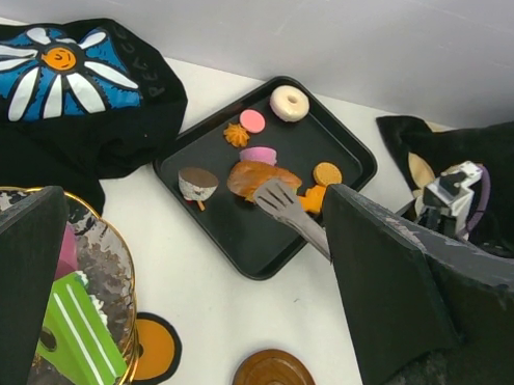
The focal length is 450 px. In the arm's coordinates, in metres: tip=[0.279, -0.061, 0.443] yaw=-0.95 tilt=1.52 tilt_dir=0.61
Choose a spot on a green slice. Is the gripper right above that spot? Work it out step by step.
Green slice: at (81, 329)
Going straight down, the gripper lands at: (117, 328)
Error right in the picture ≈ -0.024 m
Error up in the picture ≈ -0.006 m
Picture right, in the arm's axes = (cos(yaw), sin(yaw)) = (cos(-0.95), sin(-0.95)) = (0.582, -0.813)
Picture up, in the arm's axes = (-sin(yaw), cos(yaw)) = (0.813, 0.582)
Move = error right · picture right + error up · picture up = -0.024 · (0.582, -0.813) + (-0.006) · (0.813, 0.582) = (-0.019, 0.016) m
New position = tip + move = (0.279, -0.061) + (-0.019, 0.016) = (0.260, -0.045) m
Distance to move = √((-0.019)² + 0.016²) = 0.025 m
Lined up (within 0.02 m)? 0.025 ≥ 0.02, so no
